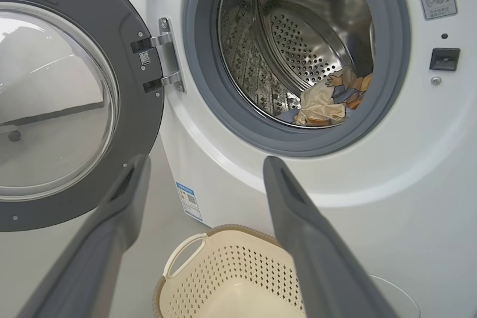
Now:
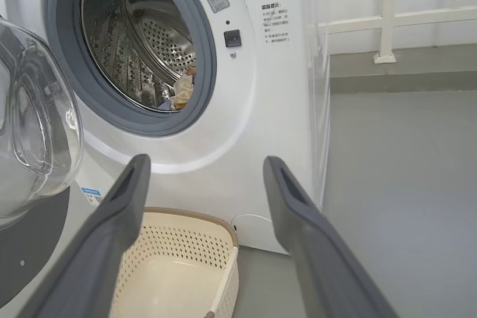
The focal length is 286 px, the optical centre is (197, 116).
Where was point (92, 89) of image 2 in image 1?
[215, 85]
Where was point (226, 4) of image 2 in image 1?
[452, 11]
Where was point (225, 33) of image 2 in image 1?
[435, 50]
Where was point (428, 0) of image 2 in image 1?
out of view
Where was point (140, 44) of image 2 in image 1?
[263, 39]
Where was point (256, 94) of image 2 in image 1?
[460, 140]
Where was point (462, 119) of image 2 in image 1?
out of view
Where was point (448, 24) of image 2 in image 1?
out of view
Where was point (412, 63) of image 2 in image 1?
out of view
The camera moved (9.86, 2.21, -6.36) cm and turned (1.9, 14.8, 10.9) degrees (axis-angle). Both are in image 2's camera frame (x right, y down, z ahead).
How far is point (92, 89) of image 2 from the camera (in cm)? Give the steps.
In image 1: (215, 85)
Lens distortion: small
With the camera's turn undone = (215, 85) rotated by (-1.9, -14.8, -10.9) degrees = (135, 98)
Disparity in x = 135 - 92 = 43 px
Pixels from centre = 135 - 197 = -62 px
Depth = (focal length * move right - pixels from centre * move ahead) / disparity = (286 * 9.86 - (-62) * (-6.36)) / 43 = (2819.96 - 394.32) / 43 = 2425.64 / 43 = 56.4 cm
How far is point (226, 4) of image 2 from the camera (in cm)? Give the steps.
In image 1: (452, 11)
Lens distortion: too large to triangulate
Estimated depth ~ 35.7 cm
